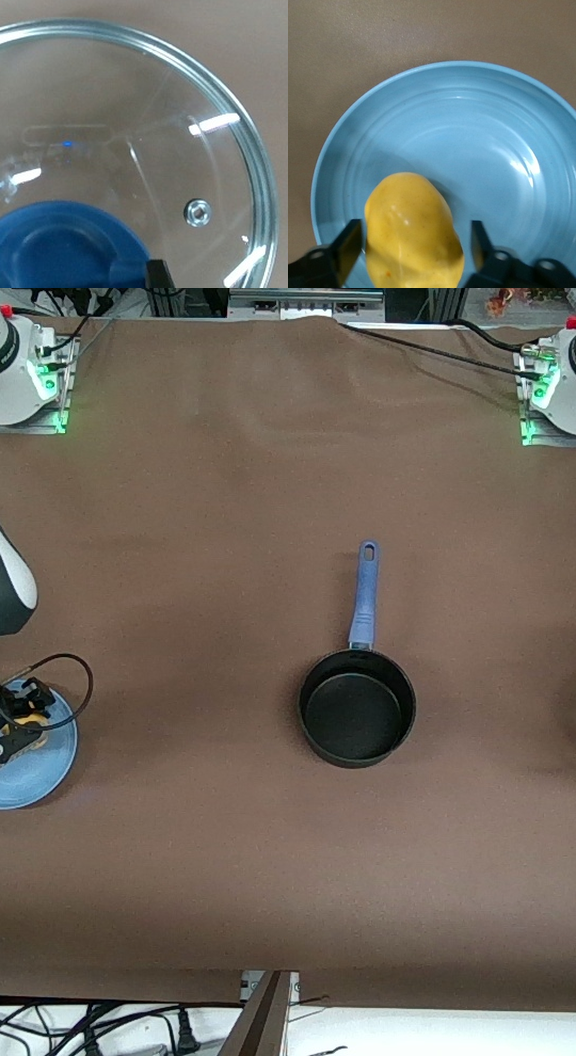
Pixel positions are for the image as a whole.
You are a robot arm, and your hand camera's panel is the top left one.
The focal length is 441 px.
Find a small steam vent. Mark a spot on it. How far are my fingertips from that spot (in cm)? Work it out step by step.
Where the fingertips would meet: pixel (65, 278), depth ~ 16.4 cm
Small steam vent: pixel (196, 212), depth ~ 25.9 cm
Forward = object depth - fingertip depth = 25.9 - 16.4 = 9.5 cm
Right of the fingertips ~ 7.1 cm
Down from the fingertips ~ -0.3 cm
Total distance = sqrt(forward**2 + right**2 + down**2) = sqrt(9.5**2 + 7.1**2 + (-0.3)**2) = 11.9 cm
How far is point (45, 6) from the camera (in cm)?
25.2
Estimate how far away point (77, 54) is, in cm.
23.9
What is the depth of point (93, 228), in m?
0.140
